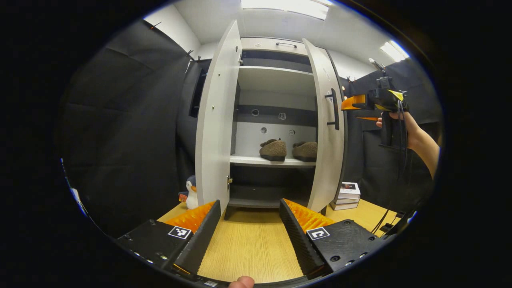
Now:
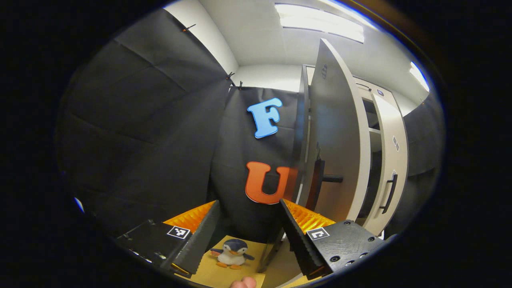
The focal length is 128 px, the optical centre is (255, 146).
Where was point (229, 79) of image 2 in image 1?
[189, 56]
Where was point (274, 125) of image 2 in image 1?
hidden
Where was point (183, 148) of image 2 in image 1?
[152, 111]
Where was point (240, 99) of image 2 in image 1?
[198, 69]
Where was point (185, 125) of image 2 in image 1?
[153, 94]
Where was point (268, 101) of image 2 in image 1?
hidden
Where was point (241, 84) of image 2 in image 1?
[199, 58]
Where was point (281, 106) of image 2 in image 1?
hidden
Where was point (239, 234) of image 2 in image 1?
hidden
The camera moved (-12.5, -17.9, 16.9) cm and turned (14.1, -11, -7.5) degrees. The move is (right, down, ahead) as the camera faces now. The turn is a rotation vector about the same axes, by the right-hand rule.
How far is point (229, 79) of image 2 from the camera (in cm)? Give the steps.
In image 1: (189, 56)
Lens distortion: too large to triangulate
Depth by eye ≈ 101.7 cm
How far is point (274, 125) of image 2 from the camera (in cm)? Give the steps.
In image 1: hidden, so can't triangulate
Depth by eye ≈ 98.0 cm
